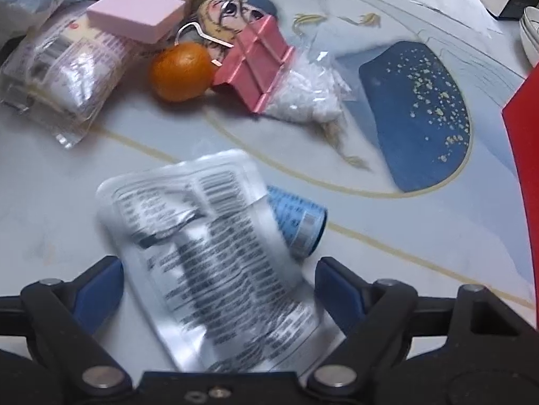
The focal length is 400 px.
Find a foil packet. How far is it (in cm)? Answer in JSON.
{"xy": [219, 286], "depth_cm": 14.5}
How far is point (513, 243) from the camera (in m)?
0.207
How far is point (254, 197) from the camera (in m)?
0.163
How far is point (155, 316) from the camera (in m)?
0.147
